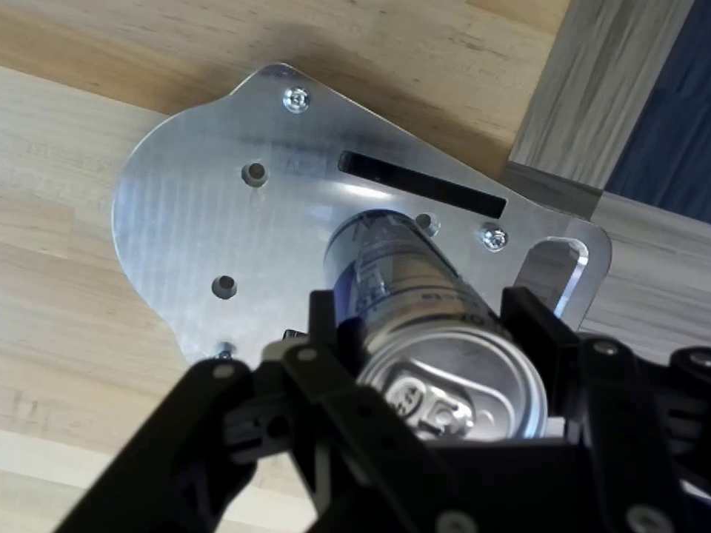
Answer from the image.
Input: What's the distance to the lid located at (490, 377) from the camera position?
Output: ~133 mm
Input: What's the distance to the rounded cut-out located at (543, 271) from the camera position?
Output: ~332 mm
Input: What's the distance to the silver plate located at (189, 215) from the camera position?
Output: ~298 mm
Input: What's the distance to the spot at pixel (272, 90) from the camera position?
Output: ~279 mm
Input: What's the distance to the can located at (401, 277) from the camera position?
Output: ~160 mm
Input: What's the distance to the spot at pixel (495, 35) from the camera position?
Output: ~291 mm
